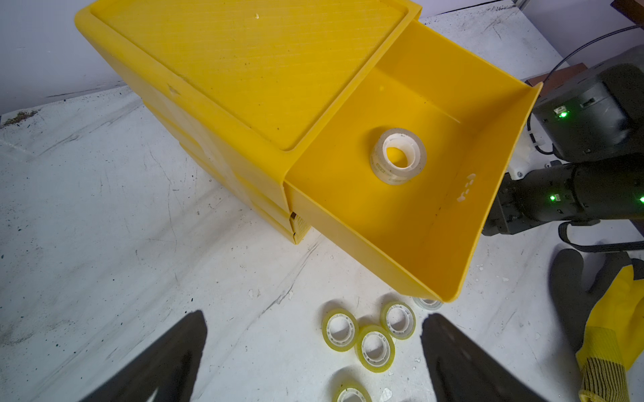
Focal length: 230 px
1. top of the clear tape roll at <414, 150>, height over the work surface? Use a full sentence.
Measured up from the work surface, the highest point of the clear tape roll at <414, 150> is at 17.2 centimetres.
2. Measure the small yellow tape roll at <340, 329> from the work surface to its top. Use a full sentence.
The small yellow tape roll at <340, 329> rises 1.8 centimetres from the work surface.
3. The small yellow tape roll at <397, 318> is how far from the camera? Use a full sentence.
The small yellow tape roll at <397, 318> has a depth from the camera of 30.8 centimetres.
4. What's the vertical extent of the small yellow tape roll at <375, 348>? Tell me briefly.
The small yellow tape roll at <375, 348> stands 1.8 centimetres high.
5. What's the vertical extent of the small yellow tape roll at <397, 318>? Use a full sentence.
As it sits, the small yellow tape roll at <397, 318> is 1.6 centimetres tall.
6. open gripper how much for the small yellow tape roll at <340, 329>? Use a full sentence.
From the image, the width of the small yellow tape roll at <340, 329> is estimated at 4.7 centimetres.
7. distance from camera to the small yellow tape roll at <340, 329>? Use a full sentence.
Along the camera's viewing axis, the small yellow tape roll at <340, 329> is 30.3 centimetres out.
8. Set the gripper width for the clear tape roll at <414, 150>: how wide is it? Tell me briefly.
The clear tape roll at <414, 150> measures 4.5 centimetres across.
